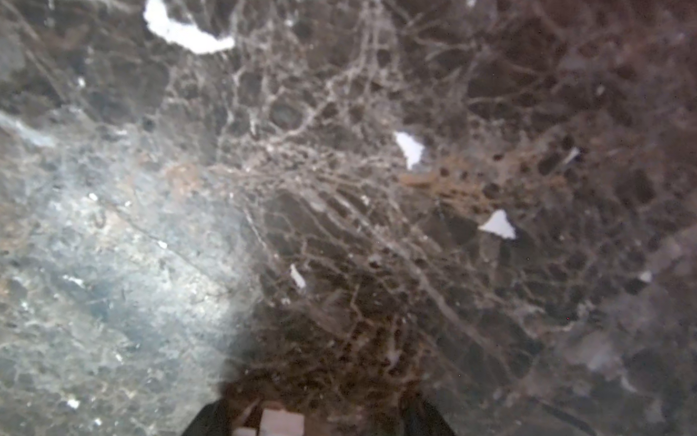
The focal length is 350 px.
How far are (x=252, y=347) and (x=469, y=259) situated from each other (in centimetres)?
6.0

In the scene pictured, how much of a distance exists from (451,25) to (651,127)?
51 mm

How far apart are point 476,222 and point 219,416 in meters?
0.076

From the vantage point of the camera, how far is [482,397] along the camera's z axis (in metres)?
0.099

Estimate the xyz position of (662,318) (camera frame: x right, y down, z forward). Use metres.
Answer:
(0.078, 0.024, 0.098)

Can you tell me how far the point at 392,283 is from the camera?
0.092 metres

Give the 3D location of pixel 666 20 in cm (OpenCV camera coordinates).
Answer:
(6.8, -4.0, 8.5)

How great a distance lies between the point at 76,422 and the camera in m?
0.093

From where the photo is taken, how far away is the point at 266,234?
3.43 inches

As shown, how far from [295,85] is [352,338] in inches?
2.41

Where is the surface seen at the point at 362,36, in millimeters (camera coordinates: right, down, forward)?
(3, -38, 81)

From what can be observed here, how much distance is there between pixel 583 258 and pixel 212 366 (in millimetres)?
98

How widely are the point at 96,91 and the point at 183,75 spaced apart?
0.022m

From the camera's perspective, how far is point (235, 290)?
89 mm

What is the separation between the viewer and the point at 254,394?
0.310 feet

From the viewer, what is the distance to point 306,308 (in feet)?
0.299

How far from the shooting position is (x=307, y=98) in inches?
3.24

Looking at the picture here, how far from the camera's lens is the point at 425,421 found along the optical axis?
0.273 feet
